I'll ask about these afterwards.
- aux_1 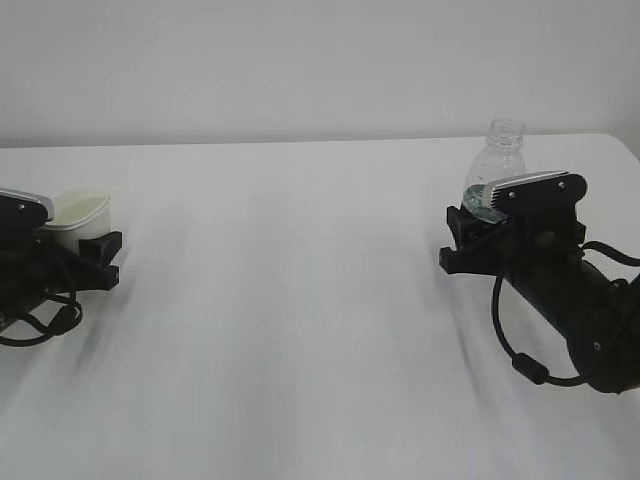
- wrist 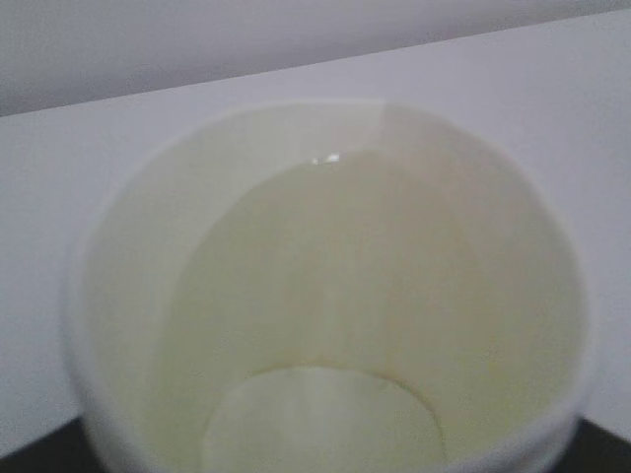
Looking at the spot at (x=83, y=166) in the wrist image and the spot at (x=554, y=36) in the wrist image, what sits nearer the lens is the spot at (x=83, y=166) in the wrist image.
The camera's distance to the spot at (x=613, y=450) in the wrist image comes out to 6.5 centimetres.
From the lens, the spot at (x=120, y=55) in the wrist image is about 33.5 centimetres away.
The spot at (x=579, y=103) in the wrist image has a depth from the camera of 27.4 centimetres.
